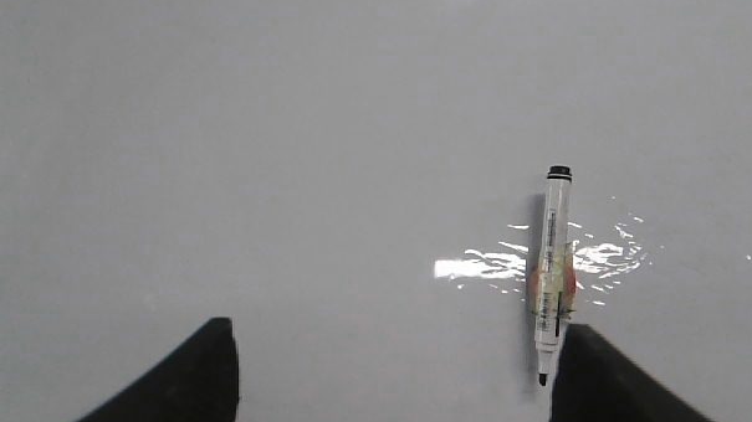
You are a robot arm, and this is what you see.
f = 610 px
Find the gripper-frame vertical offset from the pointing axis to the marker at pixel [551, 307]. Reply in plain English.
Shift 130 mm down.
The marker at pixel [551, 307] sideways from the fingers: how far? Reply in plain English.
98 mm right, more or less.
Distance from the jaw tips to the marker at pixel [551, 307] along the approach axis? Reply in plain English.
Something like 232 mm.
